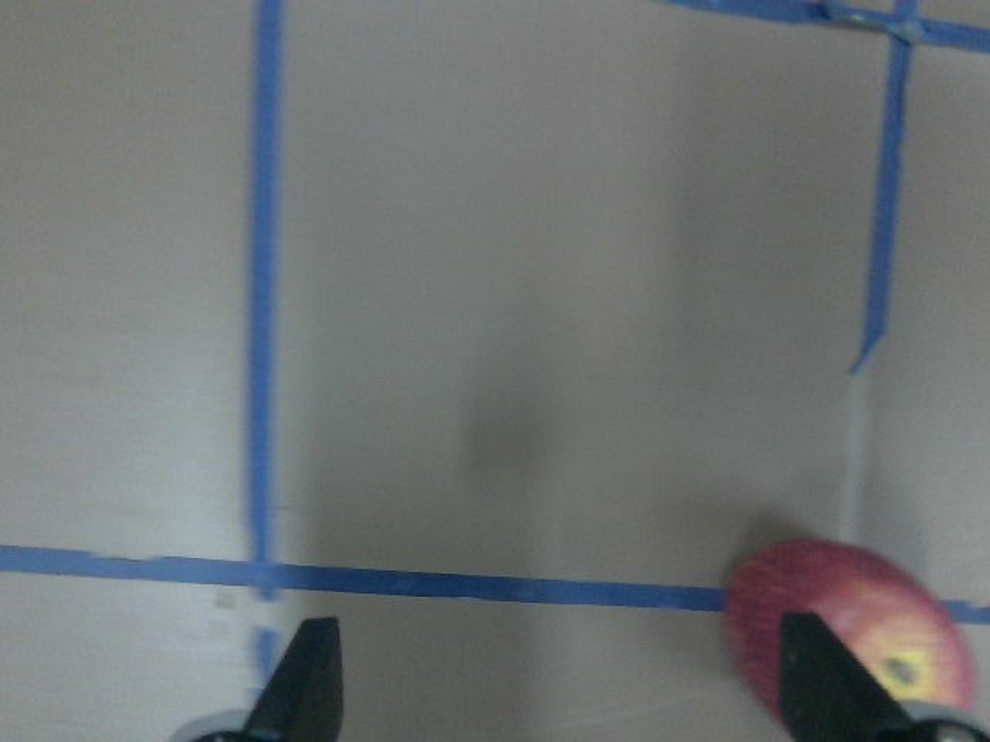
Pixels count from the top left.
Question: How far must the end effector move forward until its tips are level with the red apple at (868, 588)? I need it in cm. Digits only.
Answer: 13.4

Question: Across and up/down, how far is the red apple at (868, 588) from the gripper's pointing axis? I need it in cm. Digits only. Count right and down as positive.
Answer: 14.2, 4.7

